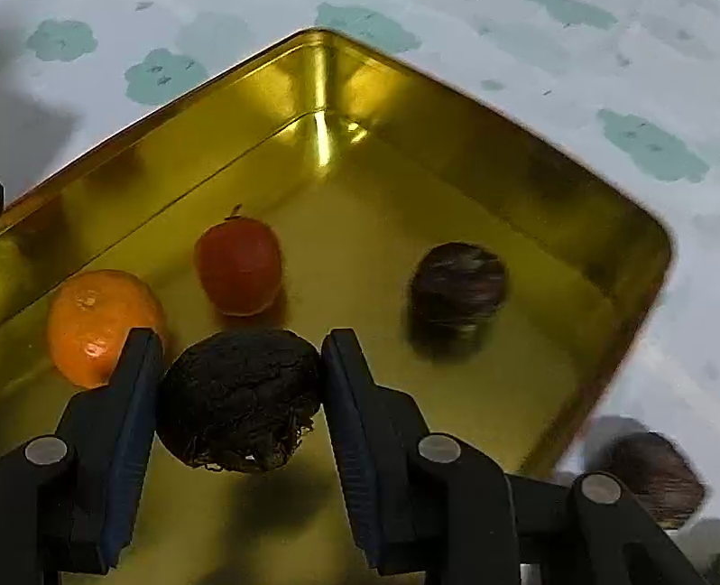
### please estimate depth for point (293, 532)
Approximately 16.1 centimeters

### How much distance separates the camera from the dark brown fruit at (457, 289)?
Approximately 18.2 centimeters

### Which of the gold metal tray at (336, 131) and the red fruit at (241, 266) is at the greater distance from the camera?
The gold metal tray

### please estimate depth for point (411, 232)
Approximately 22.2 centimeters

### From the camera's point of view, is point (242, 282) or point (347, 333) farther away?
Point (242, 282)

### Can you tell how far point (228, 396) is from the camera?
Approximately 11.0 centimeters

